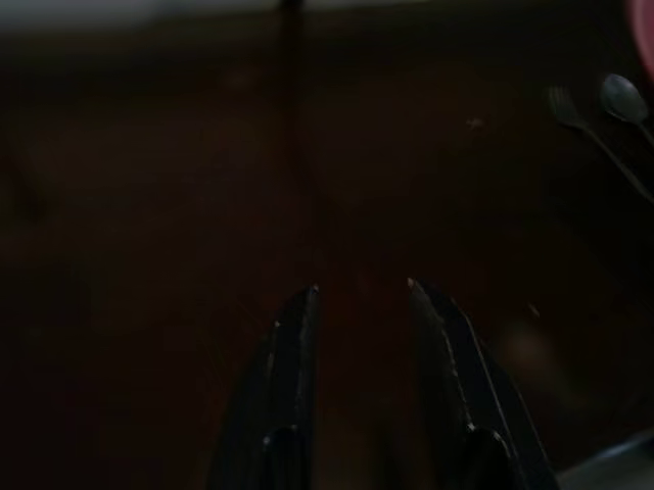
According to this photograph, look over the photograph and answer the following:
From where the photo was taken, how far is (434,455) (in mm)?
75

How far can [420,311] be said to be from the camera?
9.2 cm

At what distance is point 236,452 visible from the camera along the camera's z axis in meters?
0.063

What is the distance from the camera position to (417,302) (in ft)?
0.312

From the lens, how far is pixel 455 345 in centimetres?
7.8

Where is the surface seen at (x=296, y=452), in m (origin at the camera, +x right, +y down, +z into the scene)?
(-0.005, 0.034, 0.067)

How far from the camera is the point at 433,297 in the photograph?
0.093 m

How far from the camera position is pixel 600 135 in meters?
0.310

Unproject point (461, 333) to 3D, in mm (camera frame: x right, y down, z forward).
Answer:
(25, 18, 81)

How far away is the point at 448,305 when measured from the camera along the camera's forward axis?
91mm

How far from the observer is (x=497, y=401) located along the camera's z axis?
0.222 ft

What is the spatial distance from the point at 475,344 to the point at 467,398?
12mm

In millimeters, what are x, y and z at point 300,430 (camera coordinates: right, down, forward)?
(-5, 31, 68)
